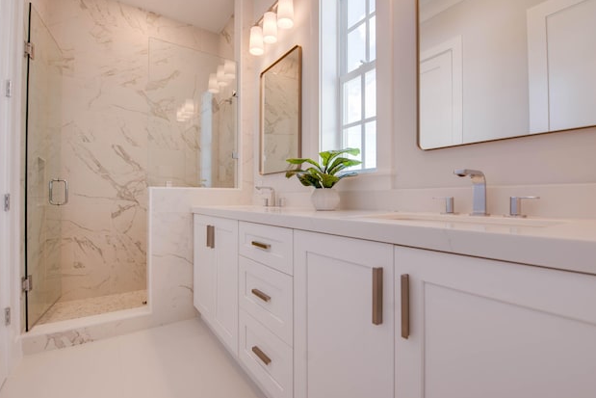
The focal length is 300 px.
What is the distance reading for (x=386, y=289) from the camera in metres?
0.71

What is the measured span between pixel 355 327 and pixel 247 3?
2783mm

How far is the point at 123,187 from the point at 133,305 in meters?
1.12

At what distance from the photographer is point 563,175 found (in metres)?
0.87

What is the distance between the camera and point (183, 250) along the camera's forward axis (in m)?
2.17

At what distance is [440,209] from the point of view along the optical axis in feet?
3.78

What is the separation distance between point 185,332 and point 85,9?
3.01 meters

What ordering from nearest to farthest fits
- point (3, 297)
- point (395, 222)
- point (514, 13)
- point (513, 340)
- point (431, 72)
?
point (513, 340) → point (395, 222) → point (514, 13) → point (431, 72) → point (3, 297)

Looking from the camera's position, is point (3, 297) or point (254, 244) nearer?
point (254, 244)

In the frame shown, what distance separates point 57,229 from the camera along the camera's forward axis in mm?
2483

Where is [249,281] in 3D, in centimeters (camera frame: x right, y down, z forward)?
(-22, 38, 135)

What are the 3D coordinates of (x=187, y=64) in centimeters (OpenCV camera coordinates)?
(-91, -110, 244)

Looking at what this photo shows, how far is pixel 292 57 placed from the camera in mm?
2052

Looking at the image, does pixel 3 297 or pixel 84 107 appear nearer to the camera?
pixel 3 297

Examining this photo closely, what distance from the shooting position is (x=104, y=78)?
2.83 metres

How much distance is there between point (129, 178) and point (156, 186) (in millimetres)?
931

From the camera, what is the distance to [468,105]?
1099 mm

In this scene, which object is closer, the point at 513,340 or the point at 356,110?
the point at 513,340

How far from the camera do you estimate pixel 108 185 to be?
283 centimetres

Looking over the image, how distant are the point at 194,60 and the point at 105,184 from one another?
1445 millimetres

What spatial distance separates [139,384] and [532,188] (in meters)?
1.84

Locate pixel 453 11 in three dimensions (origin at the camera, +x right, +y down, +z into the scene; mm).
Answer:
(602, -728, 1145)

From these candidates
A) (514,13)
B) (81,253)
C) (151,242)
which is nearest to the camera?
(514,13)
